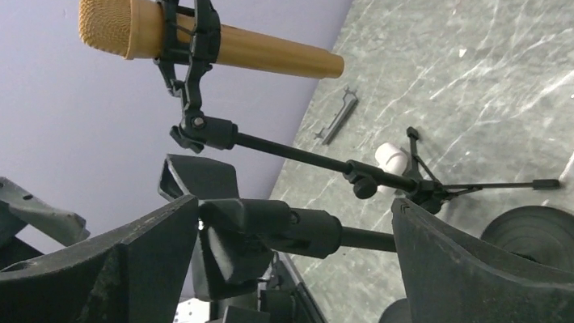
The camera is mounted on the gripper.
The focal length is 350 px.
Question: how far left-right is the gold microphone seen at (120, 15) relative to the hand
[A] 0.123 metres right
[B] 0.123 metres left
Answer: B

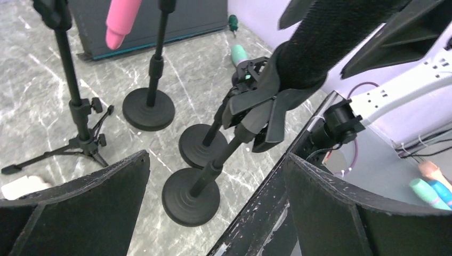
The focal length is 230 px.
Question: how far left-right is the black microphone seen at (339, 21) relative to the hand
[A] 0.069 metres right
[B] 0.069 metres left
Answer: A

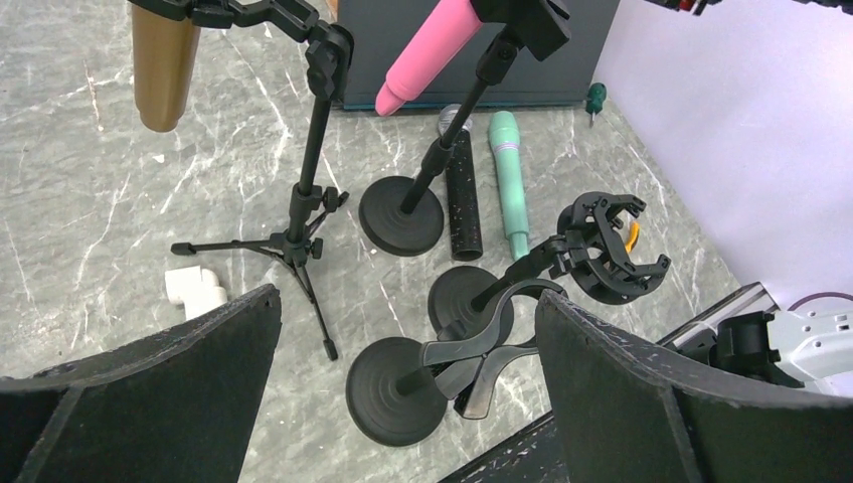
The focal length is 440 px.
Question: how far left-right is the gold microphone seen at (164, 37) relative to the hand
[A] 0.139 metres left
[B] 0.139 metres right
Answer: A

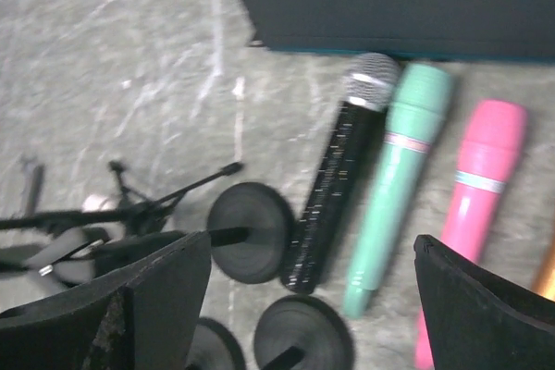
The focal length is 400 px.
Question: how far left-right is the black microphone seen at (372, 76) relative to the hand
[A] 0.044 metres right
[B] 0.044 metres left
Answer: A

